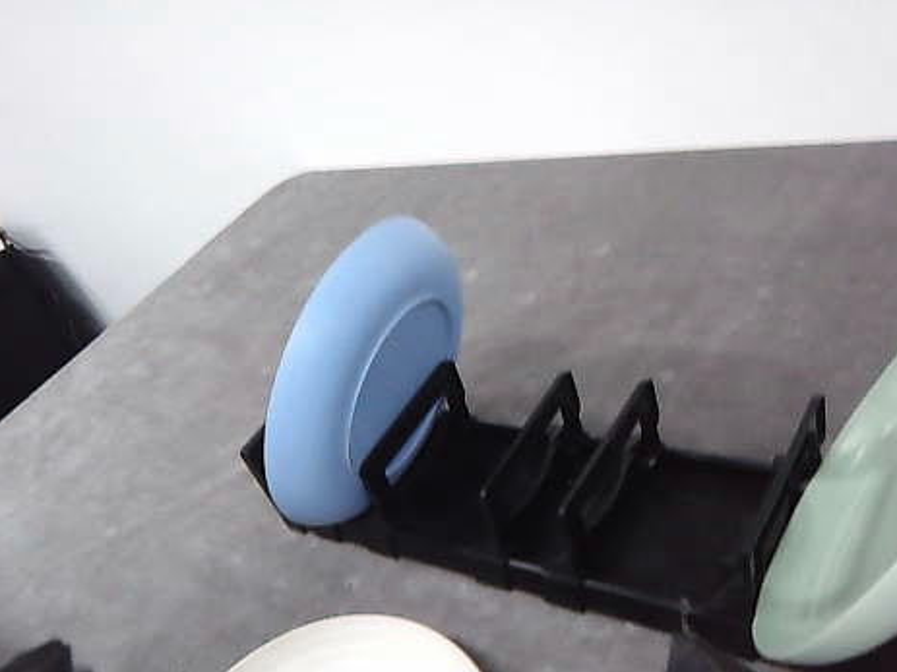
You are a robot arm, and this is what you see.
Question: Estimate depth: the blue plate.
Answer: 47.6cm

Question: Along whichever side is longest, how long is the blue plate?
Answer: 18.2cm

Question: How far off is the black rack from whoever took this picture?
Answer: 50.1cm

